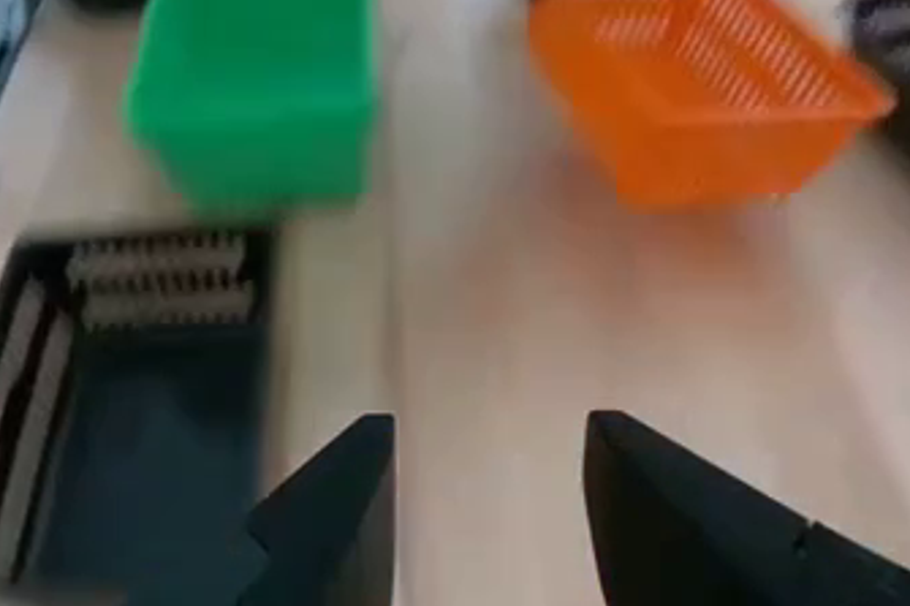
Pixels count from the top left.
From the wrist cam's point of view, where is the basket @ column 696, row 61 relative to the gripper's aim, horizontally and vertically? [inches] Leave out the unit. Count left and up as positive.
[-5.6, 0.4]
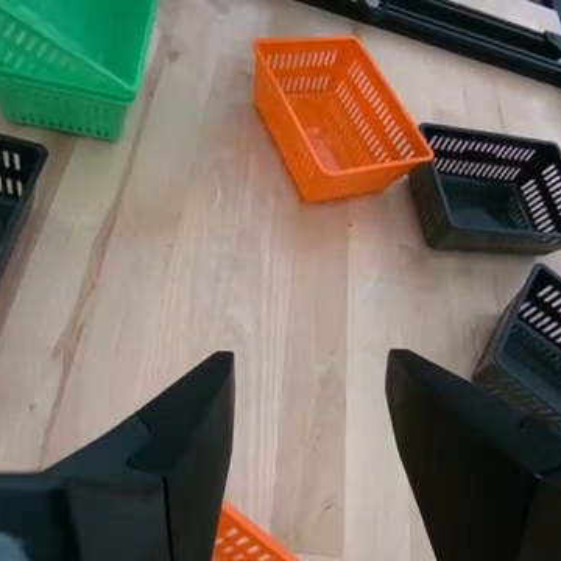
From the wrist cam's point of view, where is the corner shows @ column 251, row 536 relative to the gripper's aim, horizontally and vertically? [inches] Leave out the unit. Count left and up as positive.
[0.6, -6.2]
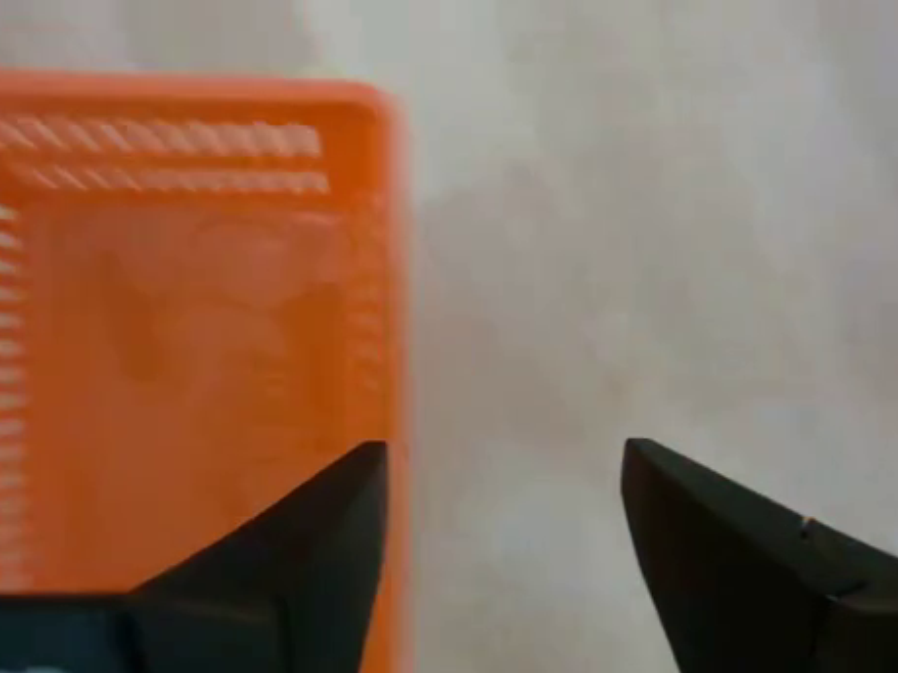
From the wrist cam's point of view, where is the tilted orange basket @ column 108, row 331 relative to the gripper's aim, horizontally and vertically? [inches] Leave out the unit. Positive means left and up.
[4.1, 0.0]
